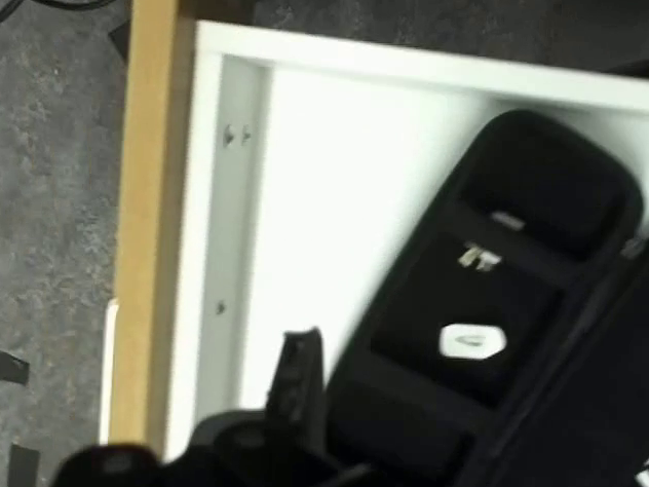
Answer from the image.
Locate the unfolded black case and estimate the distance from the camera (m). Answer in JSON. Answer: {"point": [536, 305], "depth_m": 0.44}
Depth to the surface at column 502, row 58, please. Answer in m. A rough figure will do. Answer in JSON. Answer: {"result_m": 1.14}
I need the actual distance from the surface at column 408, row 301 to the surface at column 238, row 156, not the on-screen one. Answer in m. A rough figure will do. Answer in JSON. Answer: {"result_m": 0.13}
